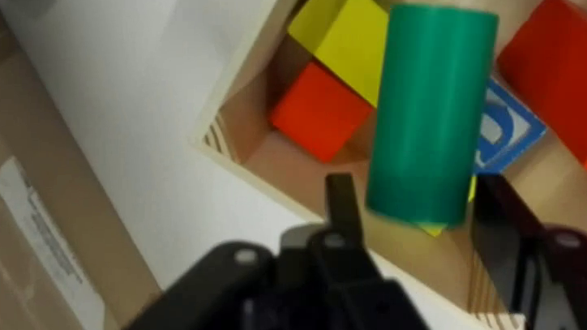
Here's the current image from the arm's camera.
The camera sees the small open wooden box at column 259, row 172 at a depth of 210 mm.
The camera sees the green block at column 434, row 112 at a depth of 161 mm.
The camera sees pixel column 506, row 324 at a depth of 203 mm.
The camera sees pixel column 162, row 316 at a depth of 102 mm.
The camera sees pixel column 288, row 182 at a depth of 213 mm.
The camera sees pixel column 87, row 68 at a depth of 280 mm.
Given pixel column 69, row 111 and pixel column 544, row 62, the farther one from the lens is pixel column 69, row 111.
